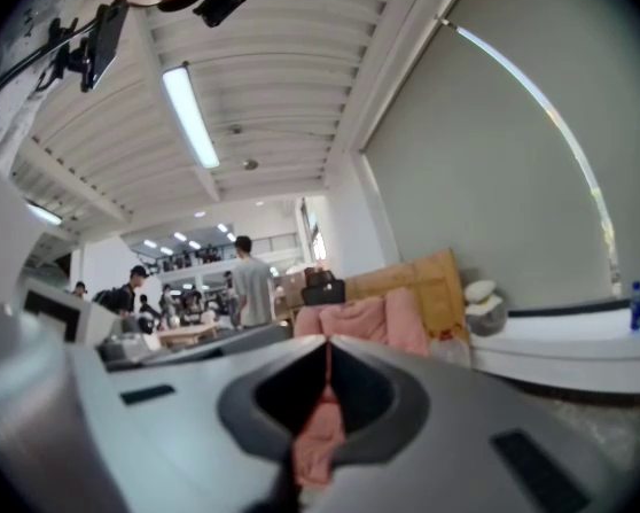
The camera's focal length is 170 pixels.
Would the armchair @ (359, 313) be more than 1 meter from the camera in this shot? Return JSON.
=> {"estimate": false}
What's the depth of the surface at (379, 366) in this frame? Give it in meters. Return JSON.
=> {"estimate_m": 0.07}
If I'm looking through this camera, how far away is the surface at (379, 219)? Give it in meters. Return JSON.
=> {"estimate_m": 1.90}
